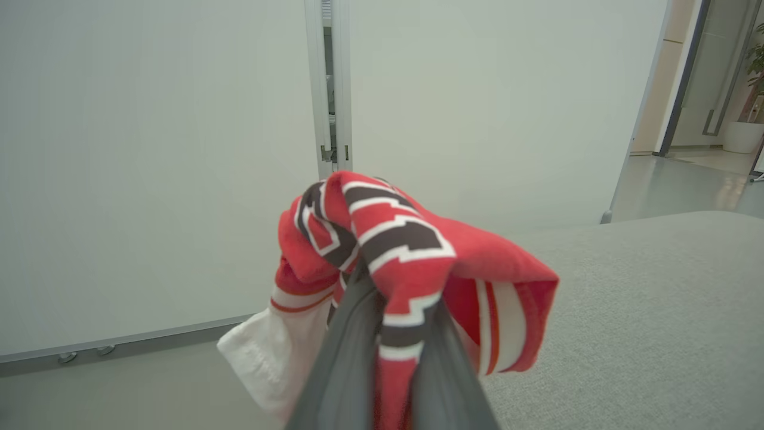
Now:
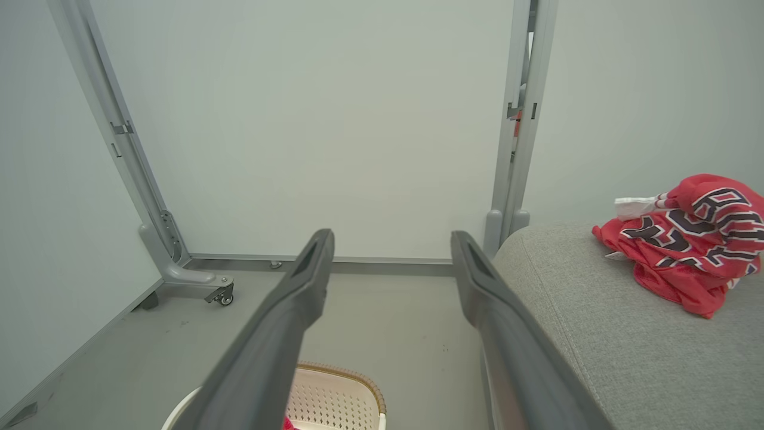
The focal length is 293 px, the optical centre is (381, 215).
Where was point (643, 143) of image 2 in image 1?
[441, 175]
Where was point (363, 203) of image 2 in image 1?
[173, 262]
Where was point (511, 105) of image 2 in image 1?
[324, 148]
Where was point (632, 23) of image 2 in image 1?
[415, 75]
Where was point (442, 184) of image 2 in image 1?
[267, 230]
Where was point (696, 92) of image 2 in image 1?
[472, 132]
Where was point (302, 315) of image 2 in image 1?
on the gripper
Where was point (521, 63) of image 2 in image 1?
[326, 107]
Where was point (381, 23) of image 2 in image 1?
[162, 60]
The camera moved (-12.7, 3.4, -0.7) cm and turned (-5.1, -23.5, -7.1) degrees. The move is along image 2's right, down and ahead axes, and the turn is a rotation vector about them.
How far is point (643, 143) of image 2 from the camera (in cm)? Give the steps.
Match in image 1: (441, 175)
Lens distortion: too large to triangulate
Depth by eye: about 64.6 cm
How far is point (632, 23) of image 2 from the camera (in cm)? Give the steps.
Match in image 1: (415, 75)
Lens distortion: too large to triangulate
Depth by eye: about 55.0 cm
